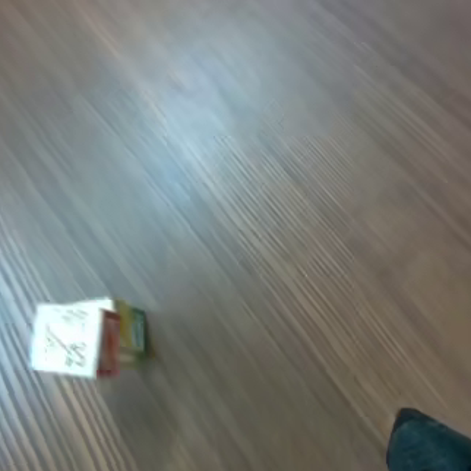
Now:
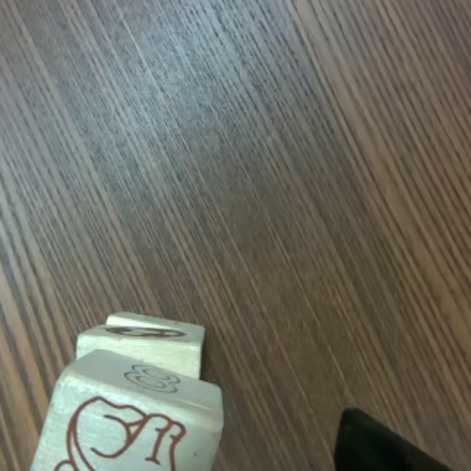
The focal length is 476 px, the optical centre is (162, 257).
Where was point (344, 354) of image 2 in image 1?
[224, 308]
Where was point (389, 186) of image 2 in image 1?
[231, 208]
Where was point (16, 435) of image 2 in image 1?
[49, 396]
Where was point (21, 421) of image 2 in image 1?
[50, 388]
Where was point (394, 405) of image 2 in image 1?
[258, 331]
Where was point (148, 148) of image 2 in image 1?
[97, 218]
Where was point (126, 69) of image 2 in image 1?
[78, 179]
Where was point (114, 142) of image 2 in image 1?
[78, 219]
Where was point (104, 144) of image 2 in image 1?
[73, 222]
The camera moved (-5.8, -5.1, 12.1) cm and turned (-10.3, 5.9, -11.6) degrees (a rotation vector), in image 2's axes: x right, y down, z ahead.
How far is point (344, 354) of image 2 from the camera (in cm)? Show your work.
Match in image 1: (224, 308)
Lens distortion: small
Without the rotation = (224, 308) rotated by (10.3, -5.9, 11.6) degrees = (172, 229)
Shift in x = 172 − 344 = -172 px
Pixels from centre = 172 − 162 = 10 px
Depth = (focal length × move right − pixels from centre × move ahead) / shift = (476 × (-5.8) − 10 × 12.1) / (-172) = (-2760.8 − 121) / (-172) = -2881.8 / (-172) = 16.8 cm
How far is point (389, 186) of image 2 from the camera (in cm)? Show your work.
Match in image 1: (231, 208)
Lens distortion: small
Without the rotation = (231, 208) rotated by (10.3, -5.9, 11.6) degrees = (201, 131)
Shift in x = 201 − 389 = -188 px
Pixels from centre = 201 − 162 = 39 px
Depth = (focal length × move right − pixels from centre × move ahead) / shift = (476 × (-5.8) − 39 × 12.1) / (-188) = (-2760.8 − 471.9) / (-188) = -3232.7 / (-188) = 17.2 cm
